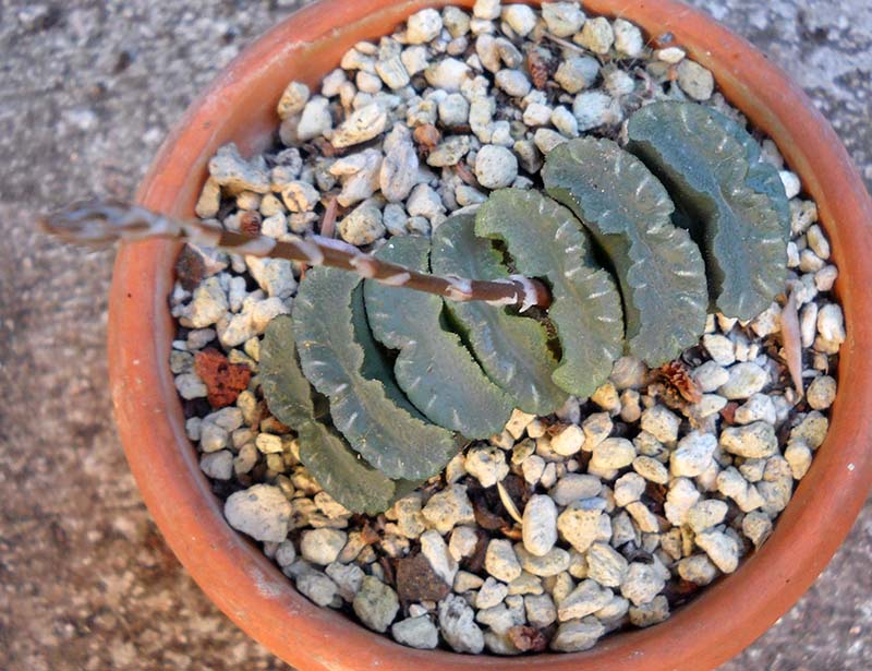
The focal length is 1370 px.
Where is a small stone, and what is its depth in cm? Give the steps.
Location: (398, 166)
Edge pixels: (396, 202), (401, 126)
Apparent span = sqrt((401 - 396)**2 + (202 - 126)**2) = 76 px
True span ~ 1.1 cm
Depth = focal length * true span / apparent span = 1370 * 1.1 / 76 = 19.8 cm
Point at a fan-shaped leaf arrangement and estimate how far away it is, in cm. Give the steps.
Location: (509, 351)
Edge pixels: (291, 426), (775, 172)
Apparent span = sqrt((775 - 291)**2 + (426 - 172)**2) = 547 px
True span ~ 7.3 cm
Depth = focal length * true span / apparent span = 1370 * 7.3 / 547 = 18.3 cm
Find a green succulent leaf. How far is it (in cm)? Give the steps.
Location: (634, 242)
Edge pixels: (580, 138), (689, 345)
Apparent span = sqrt((689 - 580)**2 + (345 - 138)**2) = 234 px
True span ~ 3.1 cm
Depth = focal length * true span / apparent span = 1370 * 3.1 / 234 = 18.1 cm
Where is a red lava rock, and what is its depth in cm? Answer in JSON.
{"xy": [220, 376], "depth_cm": 19.7}
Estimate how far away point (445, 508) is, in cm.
19.5
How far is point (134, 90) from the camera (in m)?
0.236
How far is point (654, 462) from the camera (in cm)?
19.6
